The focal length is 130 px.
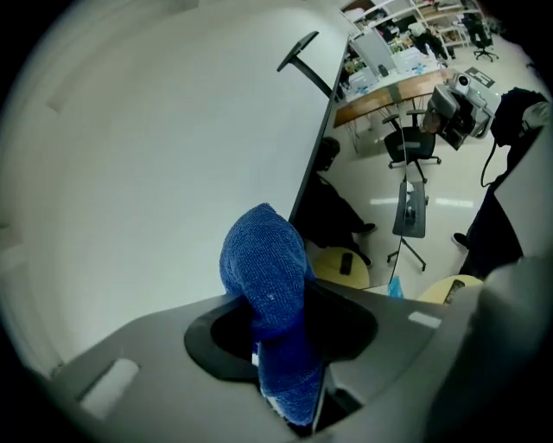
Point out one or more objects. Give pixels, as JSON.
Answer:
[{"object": "blue cloth", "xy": [268, 285]}]

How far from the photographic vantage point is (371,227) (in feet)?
4.73

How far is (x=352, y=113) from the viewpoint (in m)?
1.43

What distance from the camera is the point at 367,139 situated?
192.0 cm
